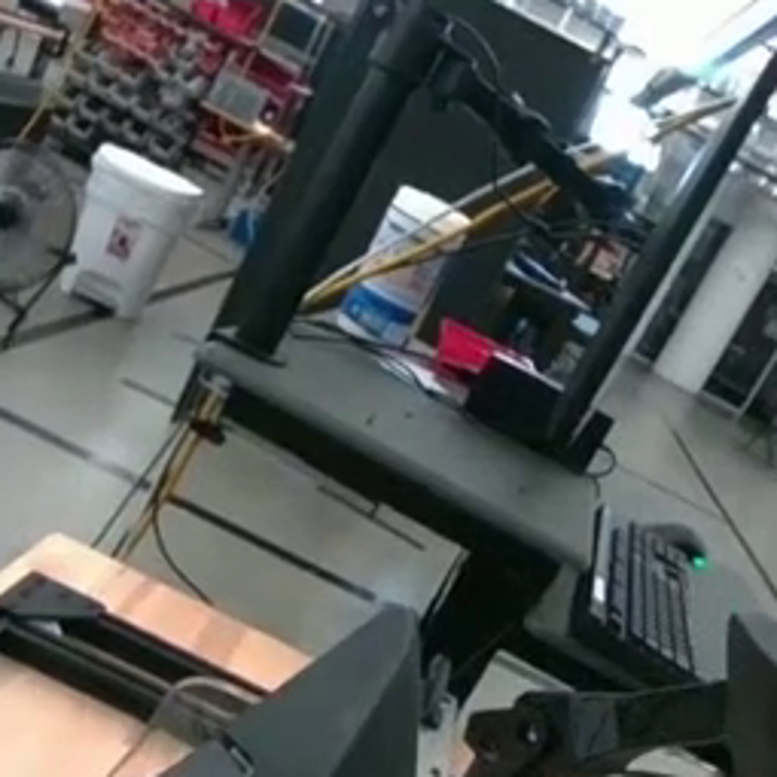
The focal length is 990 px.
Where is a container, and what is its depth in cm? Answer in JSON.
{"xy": [141, 199], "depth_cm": 361.8}
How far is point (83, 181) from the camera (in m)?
3.65
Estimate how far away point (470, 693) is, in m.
1.05
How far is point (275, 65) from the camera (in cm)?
463.7
